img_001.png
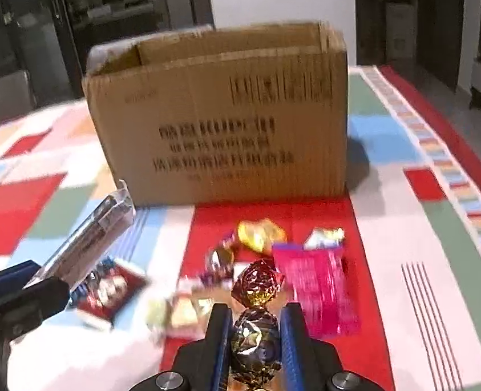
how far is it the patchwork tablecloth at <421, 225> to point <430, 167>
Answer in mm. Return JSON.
{"result_mm": 108}
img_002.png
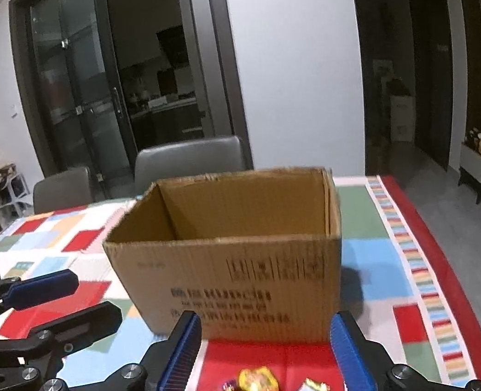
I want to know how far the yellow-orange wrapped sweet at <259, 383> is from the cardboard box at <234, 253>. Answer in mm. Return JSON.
{"result_mm": 133}
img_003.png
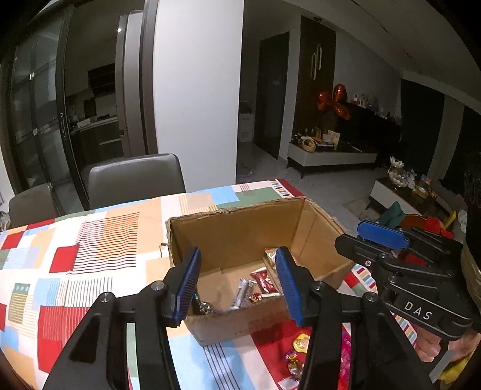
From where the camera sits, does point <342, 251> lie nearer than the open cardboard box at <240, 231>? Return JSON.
{"result": true}
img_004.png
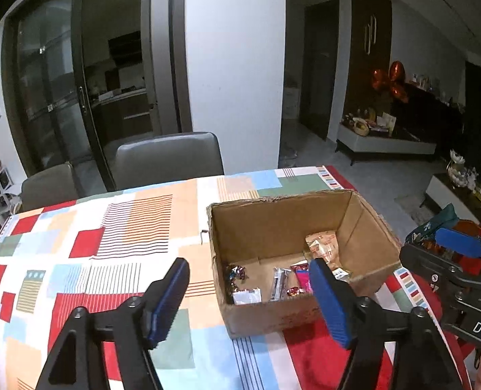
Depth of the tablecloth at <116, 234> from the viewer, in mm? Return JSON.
{"result_mm": 433}
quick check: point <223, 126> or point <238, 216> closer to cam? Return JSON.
{"result": "point <238, 216>"}
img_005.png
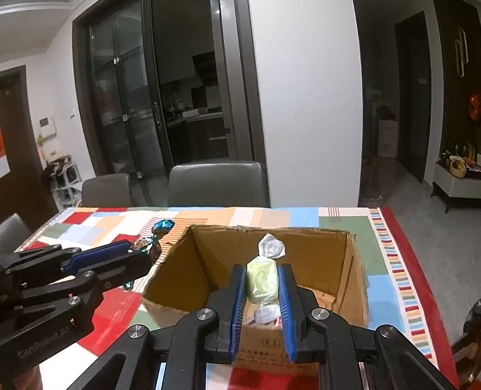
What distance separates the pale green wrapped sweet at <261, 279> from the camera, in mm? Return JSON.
{"result_mm": 113}
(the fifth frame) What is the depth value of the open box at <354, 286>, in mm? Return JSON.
{"result_mm": 210}
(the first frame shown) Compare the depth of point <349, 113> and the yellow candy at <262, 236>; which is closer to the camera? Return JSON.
{"result": "yellow candy at <262, 236>"}
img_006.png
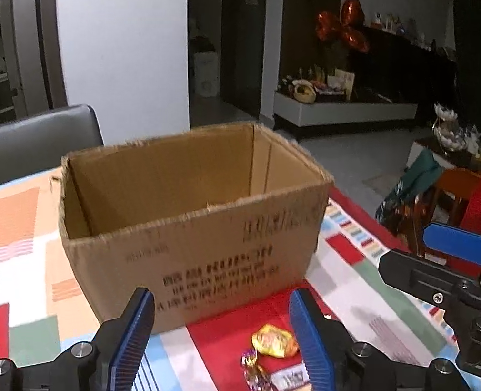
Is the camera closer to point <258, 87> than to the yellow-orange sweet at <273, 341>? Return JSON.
{"result": false}
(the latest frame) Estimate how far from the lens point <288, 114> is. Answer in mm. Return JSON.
{"result_mm": 2395}
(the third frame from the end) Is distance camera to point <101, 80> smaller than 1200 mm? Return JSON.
{"result": false}
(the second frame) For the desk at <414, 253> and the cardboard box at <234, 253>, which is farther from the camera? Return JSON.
{"result": "desk"}
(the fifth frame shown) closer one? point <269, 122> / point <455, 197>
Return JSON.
{"result": "point <269, 122>"}
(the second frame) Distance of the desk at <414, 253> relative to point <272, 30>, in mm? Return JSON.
{"result_mm": 1194}
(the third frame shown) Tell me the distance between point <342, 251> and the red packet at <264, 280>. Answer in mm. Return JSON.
{"result_mm": 207}
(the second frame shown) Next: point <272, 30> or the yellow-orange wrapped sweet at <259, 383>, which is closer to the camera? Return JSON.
{"result": "yellow-orange wrapped sweet at <259, 383>"}
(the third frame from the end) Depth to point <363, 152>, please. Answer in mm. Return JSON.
{"result_mm": 2162}
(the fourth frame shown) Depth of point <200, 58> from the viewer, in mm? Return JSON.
{"result_mm": 994}
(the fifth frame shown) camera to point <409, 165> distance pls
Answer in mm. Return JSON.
{"result_mm": 2417}
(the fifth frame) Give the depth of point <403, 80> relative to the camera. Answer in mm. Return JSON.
{"result_mm": 2253}
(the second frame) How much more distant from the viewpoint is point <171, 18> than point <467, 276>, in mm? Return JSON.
{"result_mm": 1947}
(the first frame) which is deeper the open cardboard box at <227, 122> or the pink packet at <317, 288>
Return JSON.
{"result": "open cardboard box"}
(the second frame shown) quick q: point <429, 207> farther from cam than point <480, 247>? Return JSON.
{"result": true}
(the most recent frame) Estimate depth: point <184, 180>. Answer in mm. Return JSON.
{"result_mm": 350}
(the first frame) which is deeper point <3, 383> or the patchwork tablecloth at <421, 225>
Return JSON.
{"result": "patchwork tablecloth at <421, 225>"}
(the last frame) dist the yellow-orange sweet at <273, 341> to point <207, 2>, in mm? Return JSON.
{"result_mm": 3735}
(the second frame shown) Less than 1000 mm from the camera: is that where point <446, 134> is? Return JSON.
{"result": false}
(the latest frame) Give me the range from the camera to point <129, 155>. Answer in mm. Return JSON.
{"result_mm": 300}
